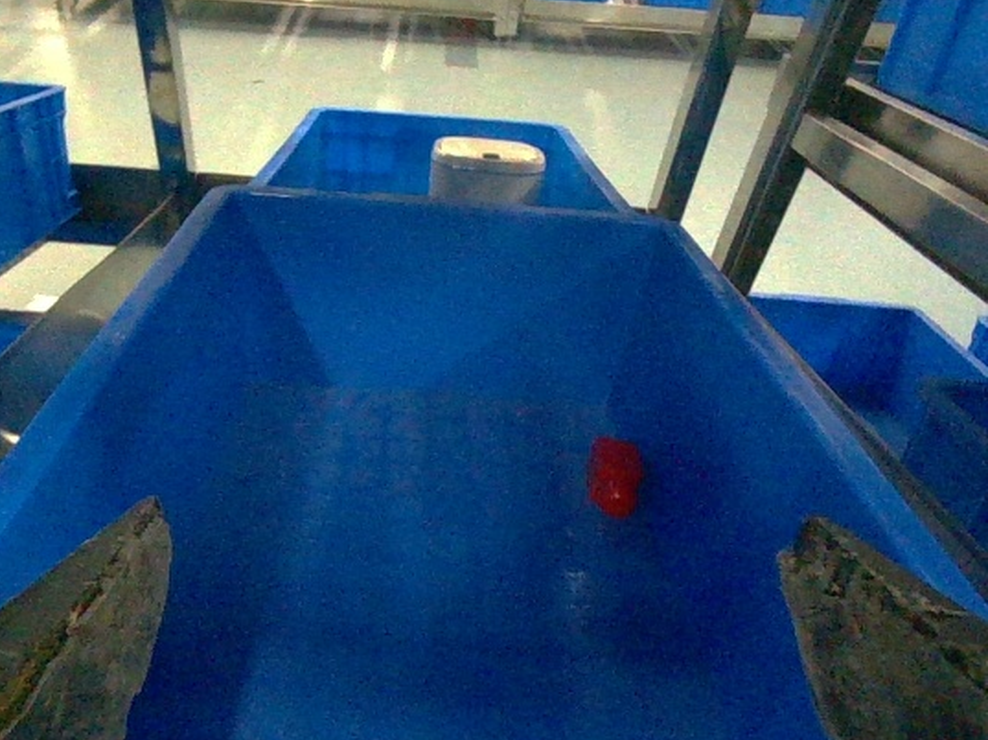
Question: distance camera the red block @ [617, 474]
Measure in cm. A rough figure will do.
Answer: Measured from the camera, the red block @ [617, 474] is 52 centimetres away.

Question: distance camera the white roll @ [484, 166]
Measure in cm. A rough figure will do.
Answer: Measured from the camera, the white roll @ [484, 166] is 83 centimetres away.

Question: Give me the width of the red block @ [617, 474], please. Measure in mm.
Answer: The width across the red block @ [617, 474] works out to 39 millimetres.

